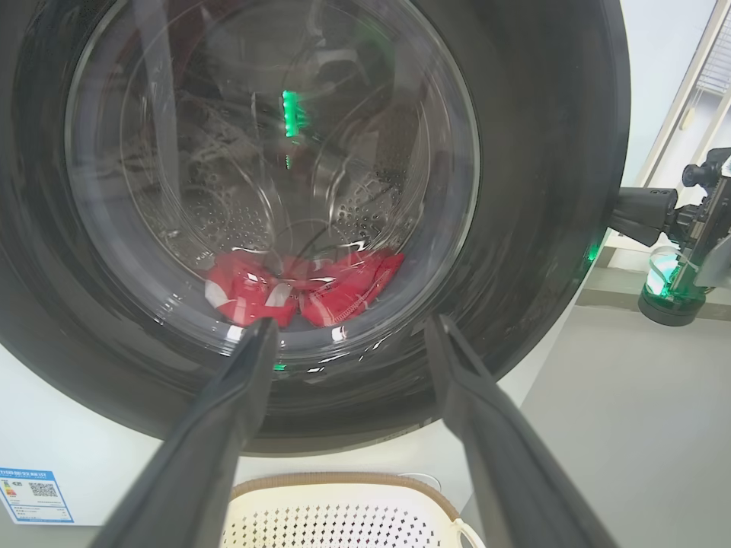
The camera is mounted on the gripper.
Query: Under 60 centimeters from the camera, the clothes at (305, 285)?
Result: yes
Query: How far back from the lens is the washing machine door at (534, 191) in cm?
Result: The depth is 28.4 centimeters.
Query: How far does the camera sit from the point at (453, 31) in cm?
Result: Roughly 24.0 centimeters.
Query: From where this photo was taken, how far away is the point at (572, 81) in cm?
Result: The depth is 24.4 centimeters.
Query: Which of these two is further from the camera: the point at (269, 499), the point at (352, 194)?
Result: Probably the point at (269, 499).
